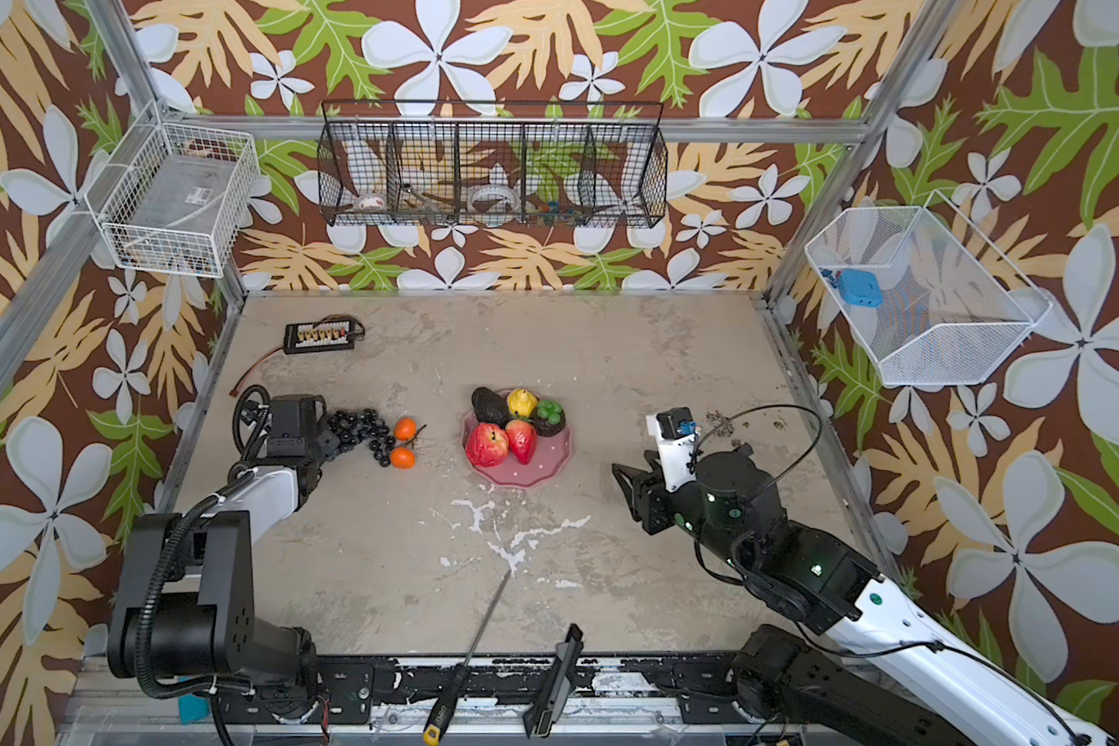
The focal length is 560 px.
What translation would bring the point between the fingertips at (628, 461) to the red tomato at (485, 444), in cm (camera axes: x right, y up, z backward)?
-18.9, -0.3, -15.5
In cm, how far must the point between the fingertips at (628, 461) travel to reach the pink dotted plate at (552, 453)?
23.2
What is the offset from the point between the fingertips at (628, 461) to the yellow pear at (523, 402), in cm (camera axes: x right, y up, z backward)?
-12.2, 5.6, -23.5
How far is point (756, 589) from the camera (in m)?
0.549
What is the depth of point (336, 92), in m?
0.906
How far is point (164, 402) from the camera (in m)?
0.992
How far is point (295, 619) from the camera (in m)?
0.821
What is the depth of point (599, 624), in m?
0.815
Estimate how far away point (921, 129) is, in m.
0.863
